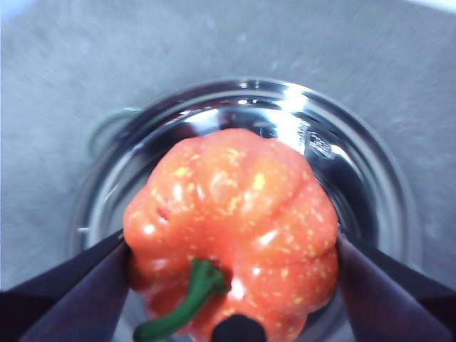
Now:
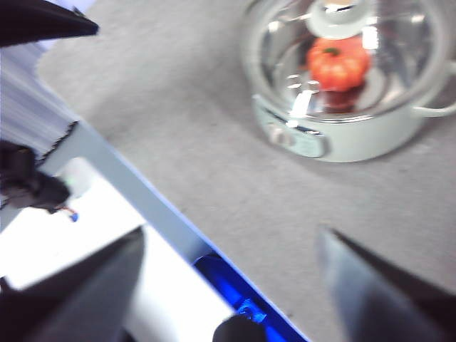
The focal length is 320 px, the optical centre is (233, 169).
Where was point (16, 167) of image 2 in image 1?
out of view
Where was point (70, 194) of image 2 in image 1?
out of view
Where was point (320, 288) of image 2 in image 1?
out of view
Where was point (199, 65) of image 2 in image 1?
[47, 186]
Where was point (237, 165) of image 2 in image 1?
out of view
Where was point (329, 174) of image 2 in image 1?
out of view
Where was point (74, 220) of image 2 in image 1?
out of view
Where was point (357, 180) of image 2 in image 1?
out of view
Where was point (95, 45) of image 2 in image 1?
out of view
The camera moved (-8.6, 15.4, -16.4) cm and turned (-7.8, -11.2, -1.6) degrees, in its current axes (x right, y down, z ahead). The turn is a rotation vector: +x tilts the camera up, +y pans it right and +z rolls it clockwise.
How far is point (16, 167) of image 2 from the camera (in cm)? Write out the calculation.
Match in image 1: out of view, so can't triangulate
Depth by eye ≈ 43.6 cm
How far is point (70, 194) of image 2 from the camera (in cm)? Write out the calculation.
Match in image 1: out of view, so can't triangulate
Depth by eye ≈ 57.3 cm
